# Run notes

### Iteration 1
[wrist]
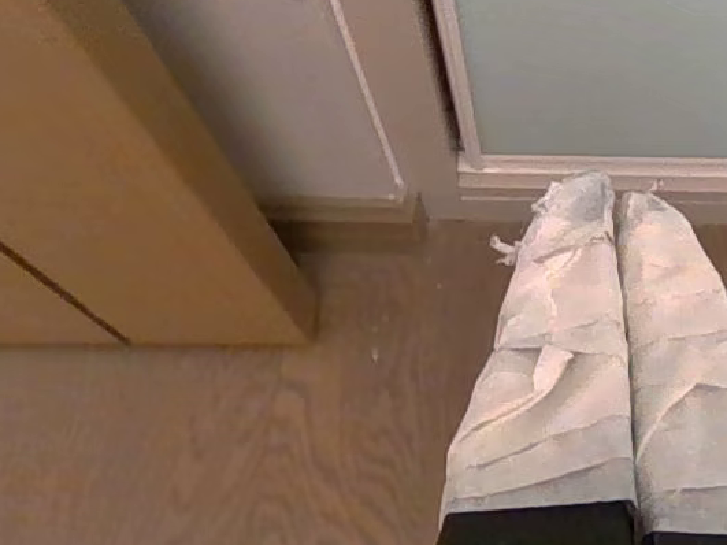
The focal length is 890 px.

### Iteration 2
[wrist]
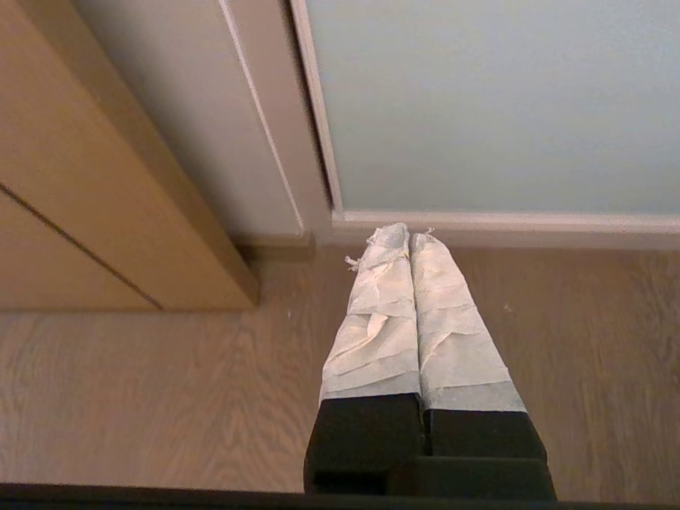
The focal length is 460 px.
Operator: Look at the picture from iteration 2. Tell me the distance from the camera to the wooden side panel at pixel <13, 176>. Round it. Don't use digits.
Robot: forty-two centimetres
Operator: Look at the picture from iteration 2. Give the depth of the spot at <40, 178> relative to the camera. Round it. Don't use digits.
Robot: forty-two centimetres
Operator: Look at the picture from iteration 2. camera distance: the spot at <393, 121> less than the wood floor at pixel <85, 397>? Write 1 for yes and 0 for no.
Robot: 1
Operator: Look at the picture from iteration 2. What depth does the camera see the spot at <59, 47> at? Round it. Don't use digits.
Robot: thirty centimetres
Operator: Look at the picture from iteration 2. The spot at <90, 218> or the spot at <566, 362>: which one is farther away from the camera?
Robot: the spot at <566, 362>
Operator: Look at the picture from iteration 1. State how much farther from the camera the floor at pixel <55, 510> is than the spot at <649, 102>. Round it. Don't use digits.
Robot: twelve centimetres
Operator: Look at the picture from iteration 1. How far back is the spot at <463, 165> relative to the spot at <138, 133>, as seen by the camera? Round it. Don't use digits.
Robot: twenty-eight centimetres
